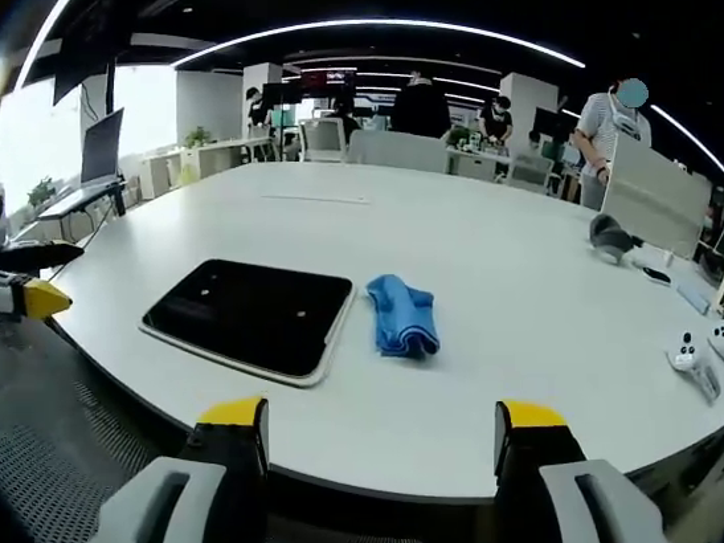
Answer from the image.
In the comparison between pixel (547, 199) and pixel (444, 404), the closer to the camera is pixel (444, 404).
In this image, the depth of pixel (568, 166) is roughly 351.4cm.
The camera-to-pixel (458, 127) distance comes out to 306.2cm.
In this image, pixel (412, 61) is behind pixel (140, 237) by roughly 425.2cm.
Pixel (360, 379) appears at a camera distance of 21.7cm.
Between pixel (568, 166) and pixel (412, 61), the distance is 385.0cm.
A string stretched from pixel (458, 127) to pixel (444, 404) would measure 364.9cm.
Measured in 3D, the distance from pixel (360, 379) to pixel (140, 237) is 56.6cm.
